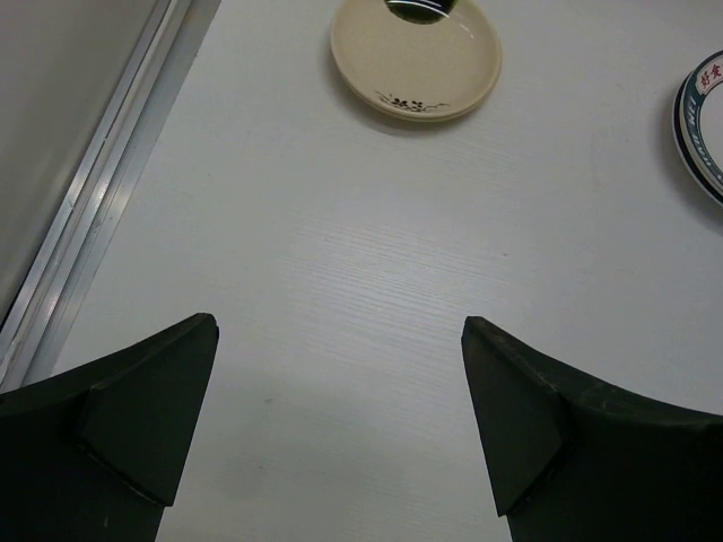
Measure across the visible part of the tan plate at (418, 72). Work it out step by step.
True span: about 14.6 cm
Edge pixels: (336, 60), (501, 60)
Span in the image = 501 - 336 = 165 px
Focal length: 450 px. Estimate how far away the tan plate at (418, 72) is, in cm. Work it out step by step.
Distance = focal length * true span / span in the image = 450 * 14.6 / 165 = 39.8 cm
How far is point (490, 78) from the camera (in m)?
0.39
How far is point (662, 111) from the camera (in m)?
0.41
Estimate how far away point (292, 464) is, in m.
0.30
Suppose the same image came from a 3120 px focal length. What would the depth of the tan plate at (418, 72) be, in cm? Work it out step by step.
Distance = focal length * true span / span in the image = 3120 * 14.6 / 165 = 276.1 cm
